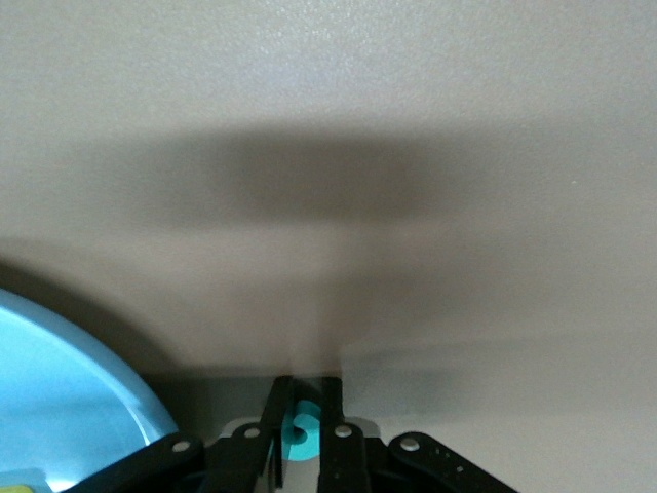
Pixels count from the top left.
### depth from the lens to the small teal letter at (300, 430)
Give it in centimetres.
approx. 15.0 cm

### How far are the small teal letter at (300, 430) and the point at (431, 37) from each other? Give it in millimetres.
approx. 140 mm

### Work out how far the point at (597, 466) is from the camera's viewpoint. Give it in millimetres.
approx. 170 mm

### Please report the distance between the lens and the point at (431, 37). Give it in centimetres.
approx. 11.2 cm

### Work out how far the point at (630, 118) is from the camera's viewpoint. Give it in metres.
approx. 0.120 m

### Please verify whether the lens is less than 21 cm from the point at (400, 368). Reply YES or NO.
YES

